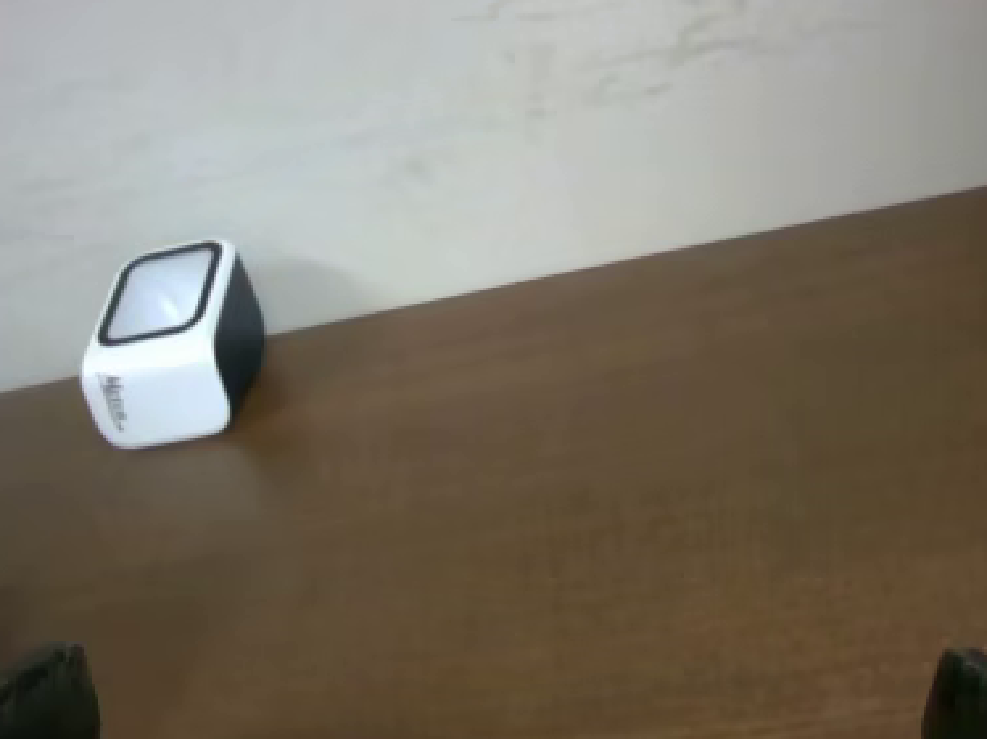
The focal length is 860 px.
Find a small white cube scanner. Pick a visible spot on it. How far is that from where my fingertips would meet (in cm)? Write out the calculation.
Where the fingertips would meet: at (505, 688), depth ≈ 9.5 cm
Small white cube scanner: at (172, 362), depth ≈ 51.1 cm
Ahead = object depth − fingertip depth = 51.1 − 9.5 = 41.6 cm
Right of the fingertips ≈ -19.9 cm
Down from the fingertips ≈ -4.2 cm
Straight-line distance = √(ahead² + right² + down²) = √(41.6² + (-19.9)² + (-4.2)²) = 46.3 cm
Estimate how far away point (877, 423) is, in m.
0.391
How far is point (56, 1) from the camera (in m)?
0.541
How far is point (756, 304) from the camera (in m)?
0.515
